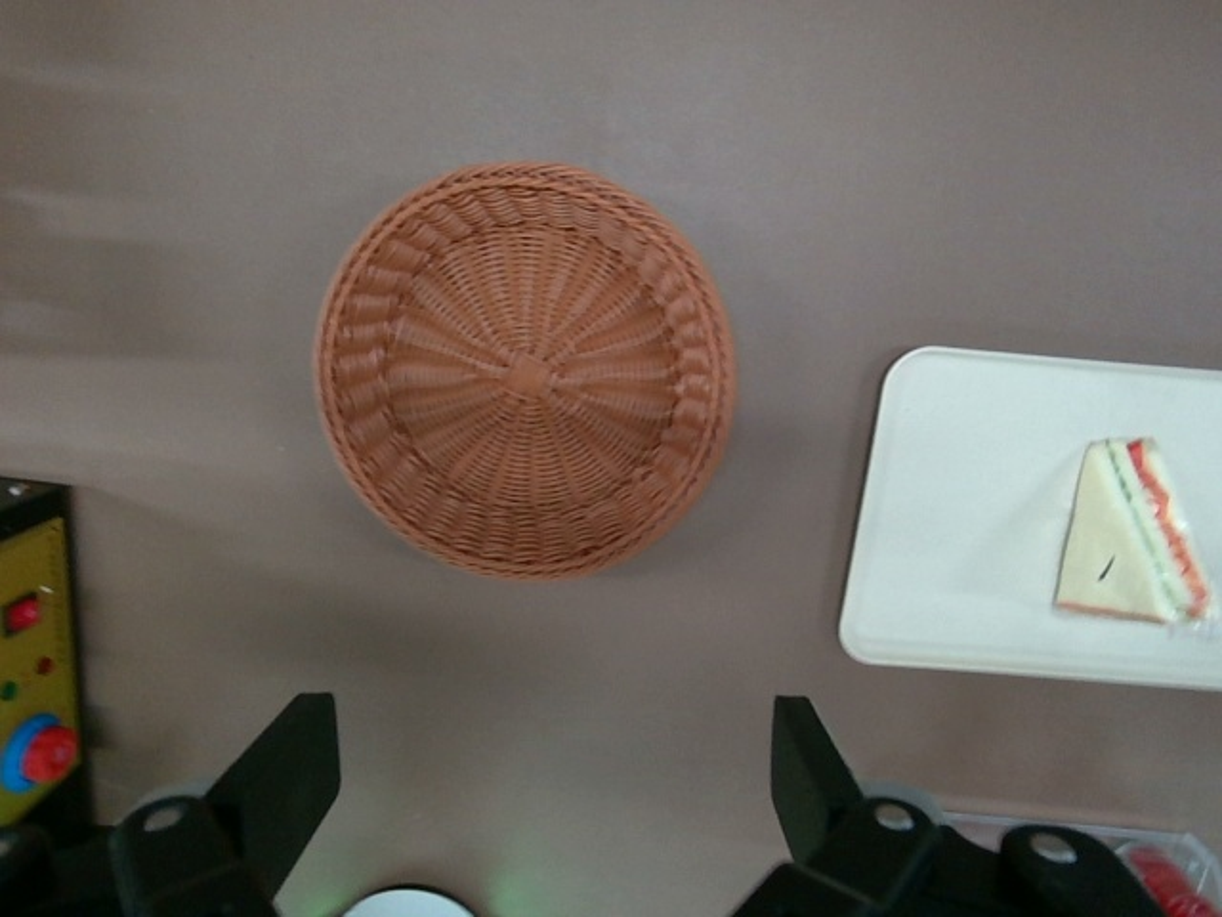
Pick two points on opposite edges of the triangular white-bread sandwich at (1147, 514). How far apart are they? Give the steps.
Actual size ≈ 13.7 cm
Opposite edges: (1134, 618), (1157, 446)
Apparent size = √((1157 − 1134)² + (618 − 446)²) = 174 px
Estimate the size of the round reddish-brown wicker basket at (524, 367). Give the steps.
Actual size ≈ 28.8 cm
Opposite edges: (317, 370), (734, 370)
Apparent size = 734 − 317 = 417 px
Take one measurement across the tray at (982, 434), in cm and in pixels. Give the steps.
Actual size ≈ 27.0 cm
Opposite edges: (1029, 675), (1053, 357)
Apparent size = √((1053 − 1029)² + (675 − 357)²) = 319 px
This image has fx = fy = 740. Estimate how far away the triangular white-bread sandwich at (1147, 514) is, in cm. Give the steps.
Distance from the camera = focal length × actual size / apparent size = 740 × 13.7 / 174 = 58.3 cm
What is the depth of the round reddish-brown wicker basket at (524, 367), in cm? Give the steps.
Distance from the camera = focal length × actual size / apparent size = 740 × 28.8 / 417 = 51.1 cm
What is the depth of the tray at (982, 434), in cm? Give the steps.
Distance from the camera = focal length × actual size / apparent size = 740 × 27.0 / 319 = 62.6 cm
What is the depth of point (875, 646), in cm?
62.3
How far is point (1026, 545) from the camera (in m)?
0.601
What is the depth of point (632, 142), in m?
0.524
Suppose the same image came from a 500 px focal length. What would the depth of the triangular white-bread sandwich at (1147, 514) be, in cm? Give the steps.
Distance from the camera = focal length × actual size / apparent size = 500 × 13.7 / 174 = 39.4 cm
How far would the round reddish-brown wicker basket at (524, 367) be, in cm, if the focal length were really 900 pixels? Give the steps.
Distance from the camera = focal length × actual size / apparent size = 900 × 28.8 / 417 = 62.2 cm
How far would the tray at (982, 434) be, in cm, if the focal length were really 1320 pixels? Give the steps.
Distance from the camera = focal length × actual size / apparent size = 1320 × 27.0 / 319 = 111.7 cm
